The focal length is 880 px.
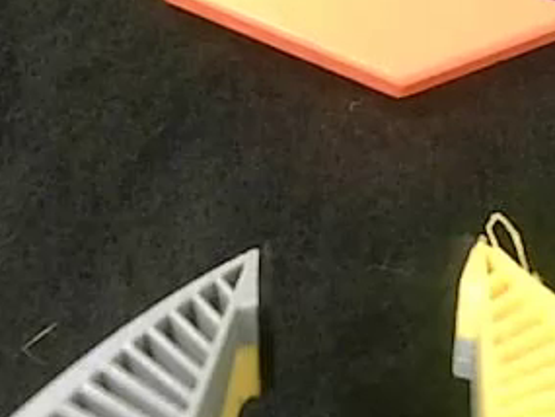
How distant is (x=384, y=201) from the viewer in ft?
0.494

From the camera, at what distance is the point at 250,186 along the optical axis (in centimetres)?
15.4

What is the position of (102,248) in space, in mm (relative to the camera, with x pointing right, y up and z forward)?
(-30, -7, 155)

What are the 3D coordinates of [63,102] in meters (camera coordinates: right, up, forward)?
(-0.039, 0.019, 0.160)

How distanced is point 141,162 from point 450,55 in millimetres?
57

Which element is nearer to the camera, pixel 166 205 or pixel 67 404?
pixel 67 404

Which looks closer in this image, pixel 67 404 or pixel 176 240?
pixel 67 404

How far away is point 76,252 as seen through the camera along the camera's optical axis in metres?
0.155

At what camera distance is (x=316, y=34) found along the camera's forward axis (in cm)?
15.0

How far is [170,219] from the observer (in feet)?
0.506

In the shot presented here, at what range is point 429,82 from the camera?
14.8cm

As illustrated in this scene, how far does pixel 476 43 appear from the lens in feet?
0.481

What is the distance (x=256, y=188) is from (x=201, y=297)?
3.6cm

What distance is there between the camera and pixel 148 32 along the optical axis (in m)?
0.161

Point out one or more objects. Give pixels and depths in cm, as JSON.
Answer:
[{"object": "orange parallelogram", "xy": [367, 4], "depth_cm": 15.0}]

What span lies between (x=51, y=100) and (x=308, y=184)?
0.049 m
